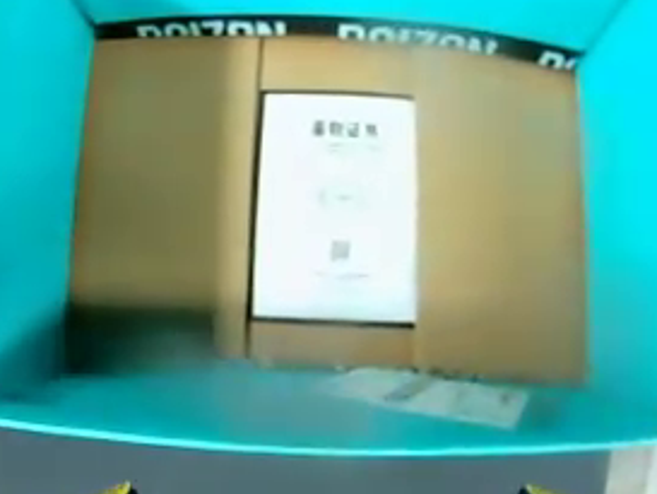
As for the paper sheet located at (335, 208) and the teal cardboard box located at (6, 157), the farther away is the paper sheet.
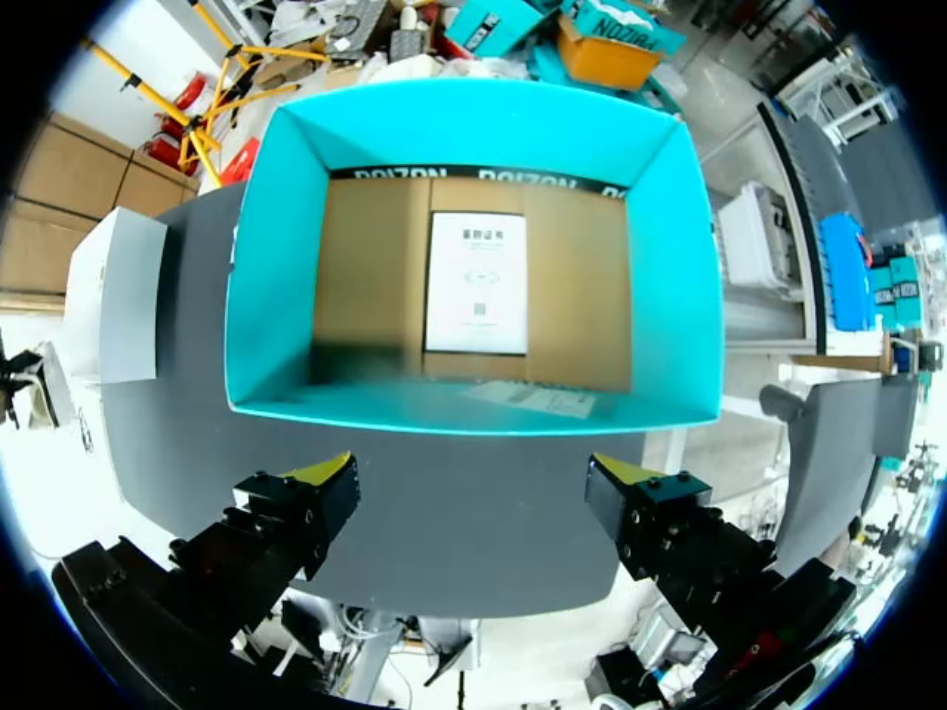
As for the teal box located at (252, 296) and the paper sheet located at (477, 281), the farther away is the paper sheet.
